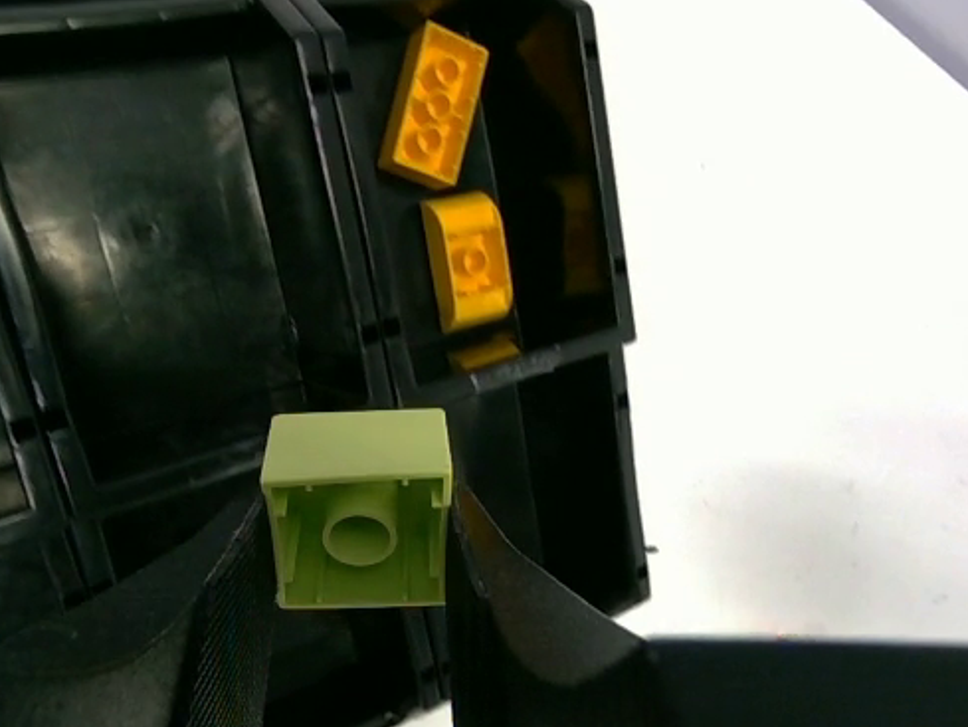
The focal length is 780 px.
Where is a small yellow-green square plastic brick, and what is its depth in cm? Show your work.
Position in the image: (355, 484)
Edges: (356, 413), (356, 607)
Size in the image = 607 - 413 = 194 px
True size ≈ 3.5 cm
Depth = focal length × true size / size in the image = 780 × 3.5 / 194 = 14.1 cm
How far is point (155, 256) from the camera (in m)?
0.325
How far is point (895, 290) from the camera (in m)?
0.545
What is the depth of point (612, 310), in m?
0.340
